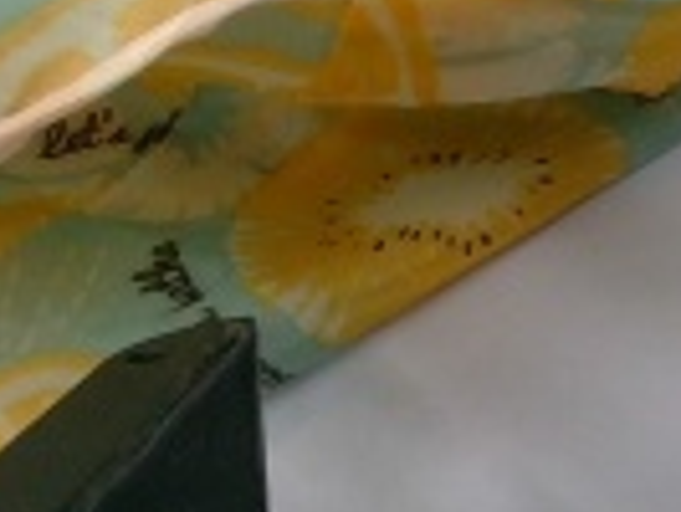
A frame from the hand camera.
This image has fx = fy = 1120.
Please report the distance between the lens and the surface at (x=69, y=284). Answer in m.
0.128
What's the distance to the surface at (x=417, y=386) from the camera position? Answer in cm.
12.8
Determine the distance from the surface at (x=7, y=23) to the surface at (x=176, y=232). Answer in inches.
1.5
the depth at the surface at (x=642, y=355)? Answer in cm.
12.5
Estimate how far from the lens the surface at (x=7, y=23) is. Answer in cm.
10.1
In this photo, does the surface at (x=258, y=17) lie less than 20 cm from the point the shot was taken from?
yes
